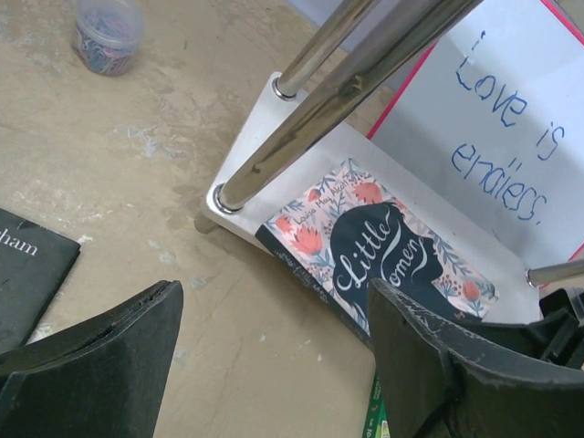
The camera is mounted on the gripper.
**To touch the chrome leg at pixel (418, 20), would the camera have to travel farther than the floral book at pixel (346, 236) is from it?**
no

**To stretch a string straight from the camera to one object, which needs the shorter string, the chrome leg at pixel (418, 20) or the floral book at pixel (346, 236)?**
the chrome leg

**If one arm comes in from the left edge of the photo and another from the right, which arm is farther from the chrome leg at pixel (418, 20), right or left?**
left

